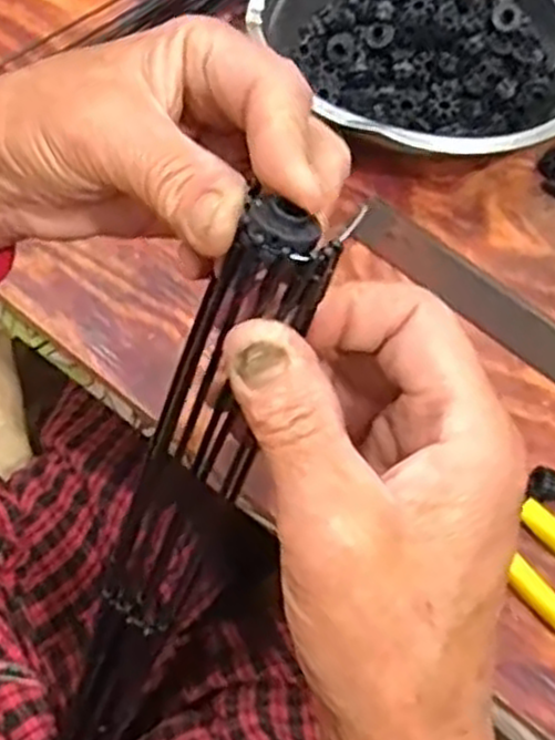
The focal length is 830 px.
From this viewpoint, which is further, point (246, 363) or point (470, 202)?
point (470, 202)

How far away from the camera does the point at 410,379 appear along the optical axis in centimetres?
22.8

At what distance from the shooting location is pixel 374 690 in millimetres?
208

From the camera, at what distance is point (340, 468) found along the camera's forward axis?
0.693ft

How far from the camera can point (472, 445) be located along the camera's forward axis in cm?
21.7

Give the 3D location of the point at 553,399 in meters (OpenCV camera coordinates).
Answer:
(0.152, 0.014, 0.485)

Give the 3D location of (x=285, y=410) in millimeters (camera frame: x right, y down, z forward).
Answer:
(2, 10, 217)

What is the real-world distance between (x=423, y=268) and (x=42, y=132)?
31.4 centimetres

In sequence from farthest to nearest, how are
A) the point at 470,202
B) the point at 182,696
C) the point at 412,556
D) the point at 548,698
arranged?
the point at 182,696 → the point at 470,202 → the point at 548,698 → the point at 412,556

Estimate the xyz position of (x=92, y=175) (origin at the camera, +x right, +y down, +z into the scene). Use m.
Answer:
(-0.053, -0.055, 0.228)

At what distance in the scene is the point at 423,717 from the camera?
0.209 metres

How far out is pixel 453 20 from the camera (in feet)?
1.747

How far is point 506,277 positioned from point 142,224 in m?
0.299

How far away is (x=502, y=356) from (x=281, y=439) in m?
0.306

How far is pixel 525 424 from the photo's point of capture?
48.2 centimetres

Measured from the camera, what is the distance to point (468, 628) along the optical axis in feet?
0.699

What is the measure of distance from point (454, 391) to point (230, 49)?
11.4cm

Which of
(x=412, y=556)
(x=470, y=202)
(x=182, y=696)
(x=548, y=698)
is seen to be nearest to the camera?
(x=412, y=556)

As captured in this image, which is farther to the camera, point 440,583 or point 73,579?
point 73,579

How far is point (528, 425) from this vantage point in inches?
18.95

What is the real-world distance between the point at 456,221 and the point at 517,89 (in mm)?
94

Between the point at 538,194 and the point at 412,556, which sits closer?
the point at 412,556

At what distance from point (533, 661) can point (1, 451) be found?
1.590 ft
